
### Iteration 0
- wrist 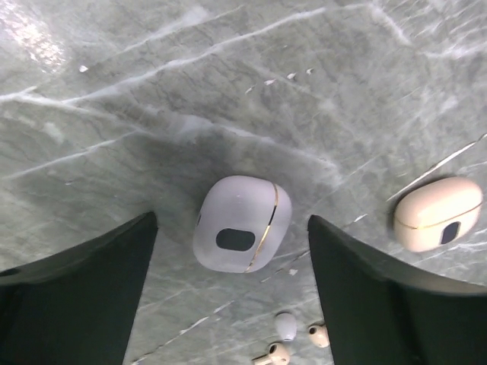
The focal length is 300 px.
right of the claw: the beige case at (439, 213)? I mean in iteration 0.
Yes.

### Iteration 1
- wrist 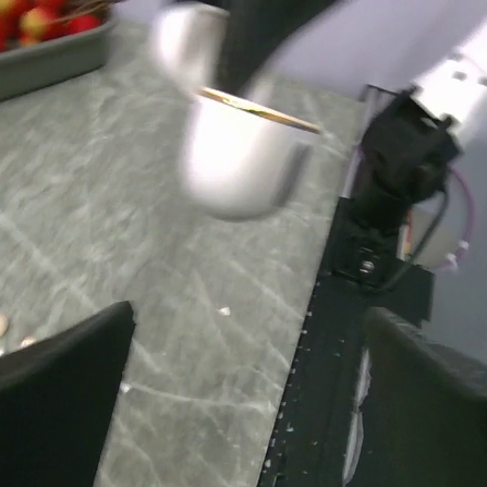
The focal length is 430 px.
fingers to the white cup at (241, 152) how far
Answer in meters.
0.068

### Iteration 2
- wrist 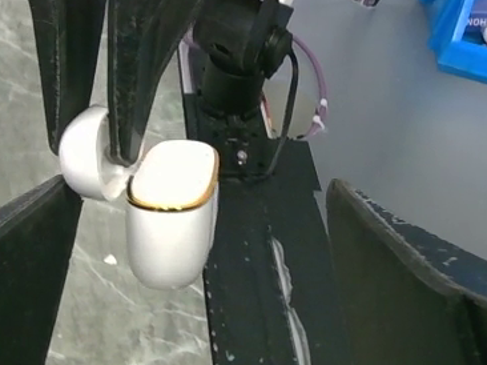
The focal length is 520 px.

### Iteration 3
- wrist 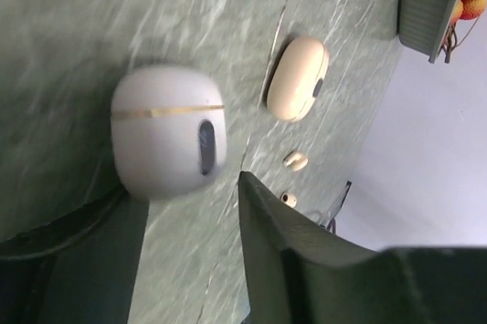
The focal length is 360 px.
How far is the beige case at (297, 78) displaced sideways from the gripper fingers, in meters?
right 0.058

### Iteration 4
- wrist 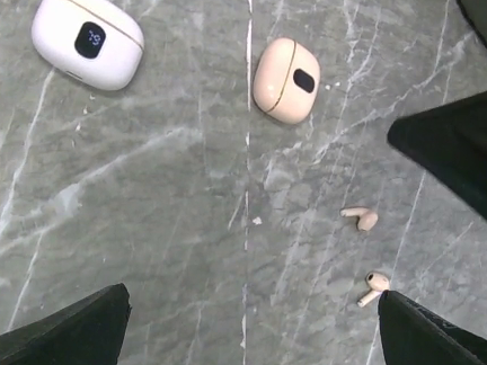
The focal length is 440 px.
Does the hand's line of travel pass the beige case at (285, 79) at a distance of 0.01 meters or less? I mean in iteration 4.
No.

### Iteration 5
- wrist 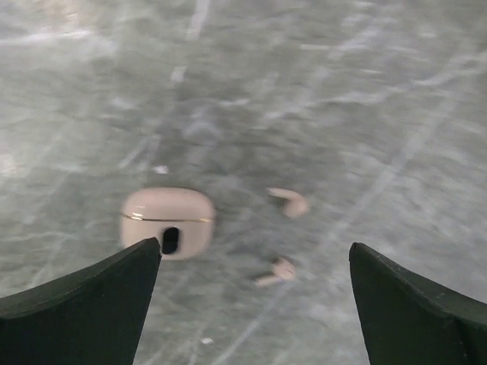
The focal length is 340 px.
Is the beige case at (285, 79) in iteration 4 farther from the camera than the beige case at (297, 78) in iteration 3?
Yes.
